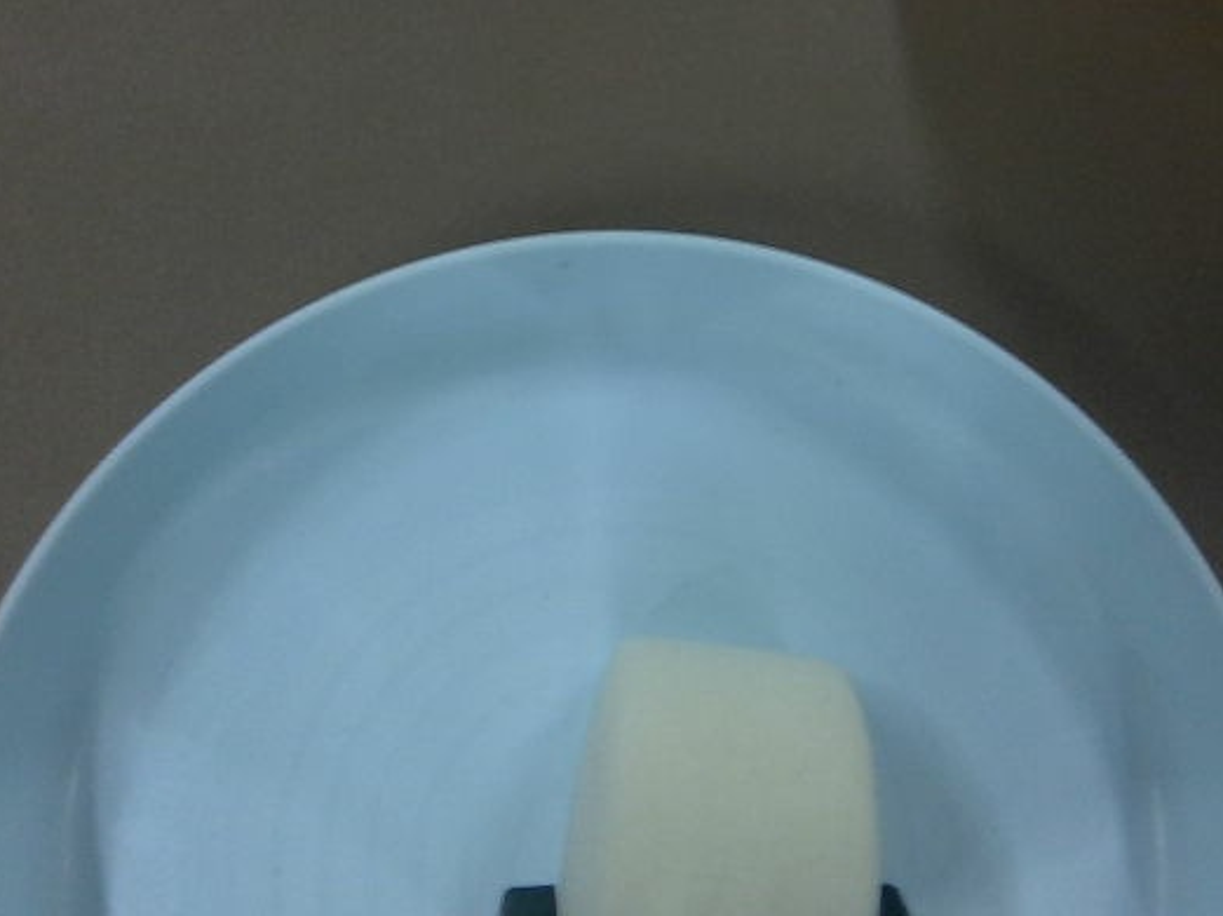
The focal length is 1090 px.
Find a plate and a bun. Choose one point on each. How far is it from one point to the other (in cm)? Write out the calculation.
Plate: pixel (576, 468), depth ≈ 16.8 cm
Bun: pixel (724, 776), depth ≈ 13.1 cm
Offset in the image plane ≈ 3.8 cm
Depth offset = 16.8 - 13.1 = 3.7 cm
Distance = √(offset in the image plane² + depth offset²) = √(3.8² + 3.7²) = 5.3 cm
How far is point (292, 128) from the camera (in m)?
0.174
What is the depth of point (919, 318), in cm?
15.2
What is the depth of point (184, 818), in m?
0.162
